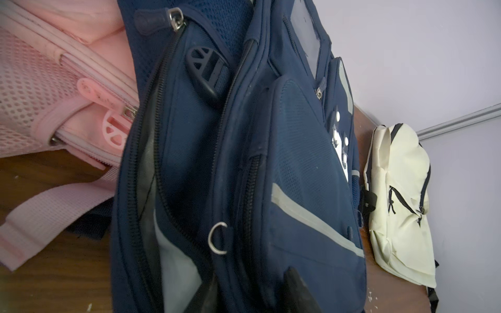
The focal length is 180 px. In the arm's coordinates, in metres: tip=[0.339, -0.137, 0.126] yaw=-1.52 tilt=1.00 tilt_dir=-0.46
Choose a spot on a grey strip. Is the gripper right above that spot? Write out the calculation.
Grey strip: at (289, 206)
Spot straight below the gripper: (249, 260)
Gap right in the image ≈ 0.022 m
Gap up in the image ≈ 0.027 m
Image right, in the arm's axes = (cos(yaw), sin(yaw)) = (cos(-1.52), sin(-1.52)) = (0.051, -0.999)
Image up, in the arm's axes = (-sin(yaw), cos(yaw)) = (0.999, 0.051)
Move = gap right × image right + gap up × image up = 0.022 × (0.051, -0.999) + 0.027 × (0.999, 0.051) = (0.028, -0.021) m
Target = tip + move = (0.339, -0.137) + (0.028, -0.021) = (0.367, -0.158) m
Length of the move = √(0.028² + (-0.021)²) = 0.035 m
Lined up (within 0.02 m)? 0.035 ≥ 0.02, so no
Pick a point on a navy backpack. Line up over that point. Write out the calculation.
Navy backpack: at (237, 218)
Spot straight below the gripper: (249, 260)
Gap right in the image ≈ -0.018 m
Gap up in the image ≈ 0.019 m
Image right, in the arm's axes = (cos(yaw), sin(yaw)) = (cos(-1.52), sin(-1.52)) = (0.051, -0.999)
Image up, in the arm's axes = (-sin(yaw), cos(yaw)) = (0.999, 0.051)
Move = gap right × image right + gap up × image up = -0.018 × (0.051, -0.999) + 0.019 × (0.999, 0.051) = (0.018, 0.019) m
Target = tip + move = (0.339, -0.137) + (0.018, 0.019) = (0.357, -0.118) m
Length of the move = √(0.018² + 0.019²) = 0.026 m
Already lined up (within 0.02 m)? 0.026 ≥ 0.02, so no
